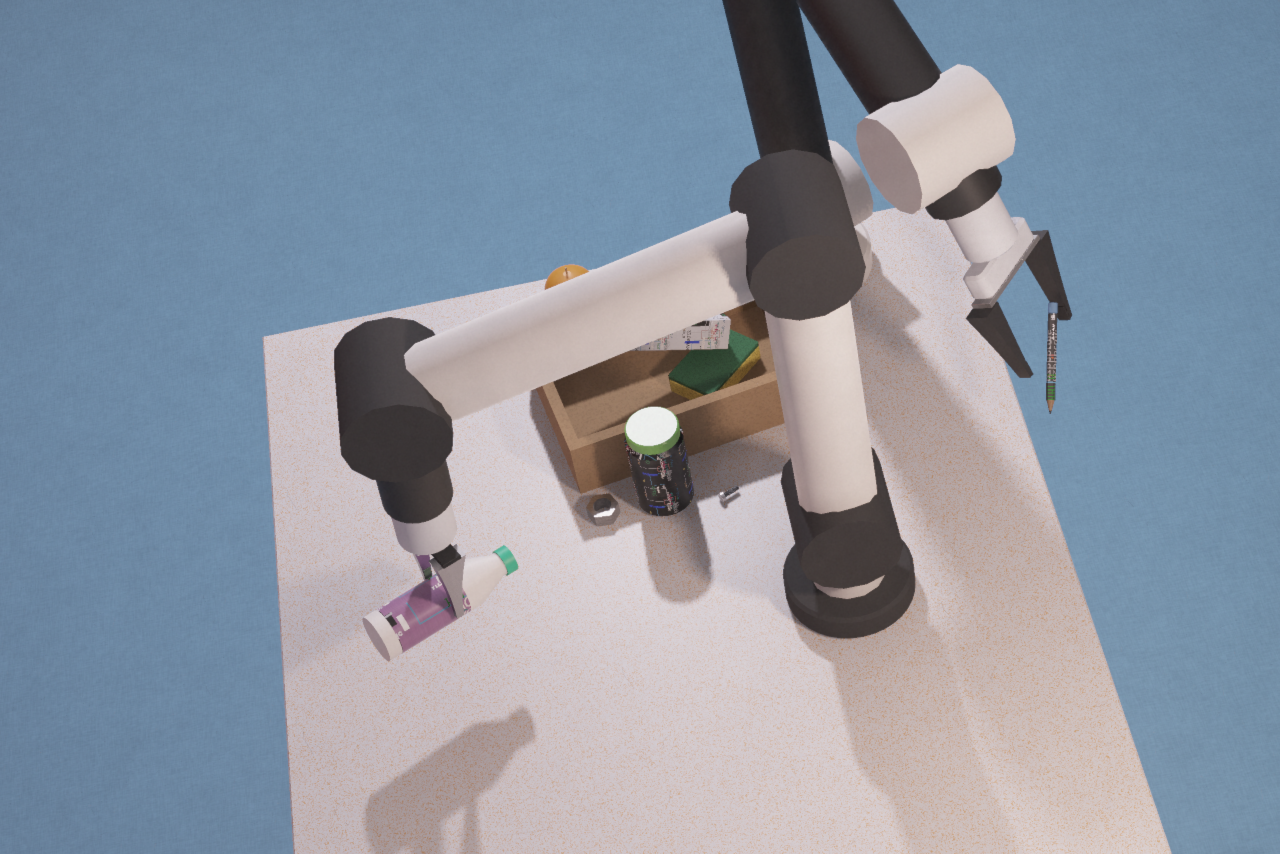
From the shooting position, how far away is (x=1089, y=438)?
3921mm

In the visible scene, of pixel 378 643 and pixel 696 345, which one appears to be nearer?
pixel 378 643

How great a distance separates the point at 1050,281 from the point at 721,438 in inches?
17.73

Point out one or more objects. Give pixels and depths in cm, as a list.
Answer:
- pencil [1051, 354]: 262.5 cm
- sponge [714, 367]: 291.9 cm

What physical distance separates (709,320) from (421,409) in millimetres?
635

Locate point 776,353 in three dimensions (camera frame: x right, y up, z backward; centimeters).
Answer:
(13.1, 7.0, -241.2)

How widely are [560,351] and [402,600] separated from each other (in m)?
0.41

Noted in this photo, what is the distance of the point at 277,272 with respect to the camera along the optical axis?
443.2 centimetres

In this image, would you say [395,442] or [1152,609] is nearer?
[395,442]

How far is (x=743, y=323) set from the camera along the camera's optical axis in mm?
2998

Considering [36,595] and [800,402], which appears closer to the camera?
[800,402]

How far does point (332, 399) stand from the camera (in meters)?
3.01

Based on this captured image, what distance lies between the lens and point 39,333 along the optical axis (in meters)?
4.41

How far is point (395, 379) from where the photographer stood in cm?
234.6

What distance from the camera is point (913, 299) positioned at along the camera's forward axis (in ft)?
9.81

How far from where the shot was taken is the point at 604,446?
110.94 inches

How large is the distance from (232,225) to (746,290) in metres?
2.39

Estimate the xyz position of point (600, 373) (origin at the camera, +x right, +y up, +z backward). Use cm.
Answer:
(-4.7, 6.3, -297.6)
